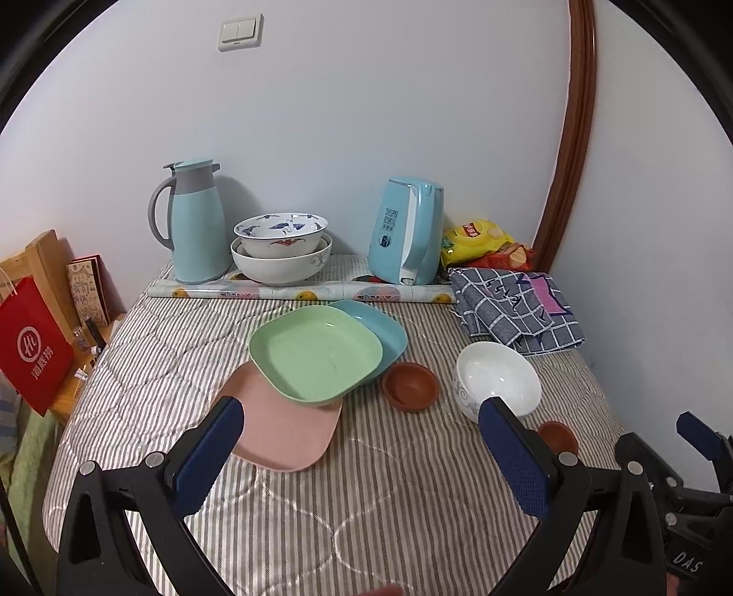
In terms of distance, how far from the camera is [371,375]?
0.319m

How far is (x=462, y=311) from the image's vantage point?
480 mm

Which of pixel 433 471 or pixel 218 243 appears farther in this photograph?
pixel 218 243

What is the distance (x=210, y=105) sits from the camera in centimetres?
39.8

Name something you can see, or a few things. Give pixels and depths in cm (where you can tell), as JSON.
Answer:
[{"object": "brown bowl", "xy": [411, 385], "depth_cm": 35.5}, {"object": "checked cloth", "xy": [518, 307], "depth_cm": 47.2}, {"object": "pink plate", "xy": [284, 431], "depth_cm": 29.1}, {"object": "red bag", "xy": [32, 353]}, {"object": "white bowl", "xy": [497, 381], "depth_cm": 35.3}, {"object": "blue thermos", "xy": [197, 225], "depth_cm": 43.7}]

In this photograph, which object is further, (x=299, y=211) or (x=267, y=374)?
(x=299, y=211)

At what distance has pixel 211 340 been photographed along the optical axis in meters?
0.390

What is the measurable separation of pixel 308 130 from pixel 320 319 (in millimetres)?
399

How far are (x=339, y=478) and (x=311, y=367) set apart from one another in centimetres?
13.5

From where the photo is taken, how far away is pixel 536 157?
20.95 inches

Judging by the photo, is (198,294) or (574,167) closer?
(198,294)

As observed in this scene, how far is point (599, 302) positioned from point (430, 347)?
47.3cm

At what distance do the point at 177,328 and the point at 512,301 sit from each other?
0.599 metres

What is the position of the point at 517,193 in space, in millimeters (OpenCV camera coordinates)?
(402, -324, 596)

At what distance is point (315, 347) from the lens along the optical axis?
358 mm

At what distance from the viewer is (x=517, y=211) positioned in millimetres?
627

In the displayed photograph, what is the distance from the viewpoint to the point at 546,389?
37.3 cm

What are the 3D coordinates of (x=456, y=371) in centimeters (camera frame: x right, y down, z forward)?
(11.2, 6.2, 31.8)
